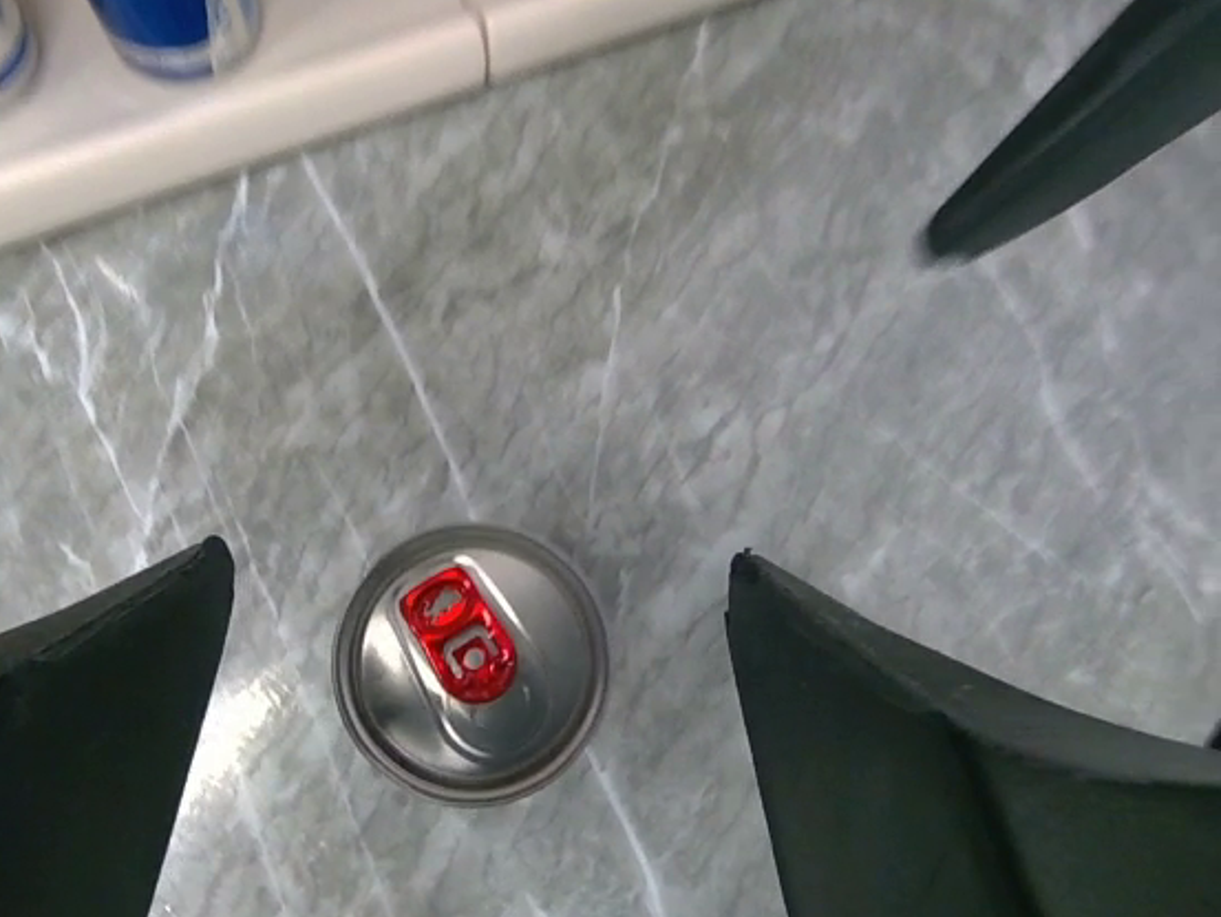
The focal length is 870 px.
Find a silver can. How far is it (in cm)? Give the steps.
Position in the image: (473, 639)
Endpoints: (470, 526), (470, 805)
Span in pixels = 805 - 526 = 279 px
Real span ≈ 5.1 cm
Depth = focal length · real span / span in pixels = 870 · 5.1 / 279 = 15.9 cm
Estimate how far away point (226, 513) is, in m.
0.292
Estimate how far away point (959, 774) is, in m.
0.072
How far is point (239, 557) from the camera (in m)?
0.289
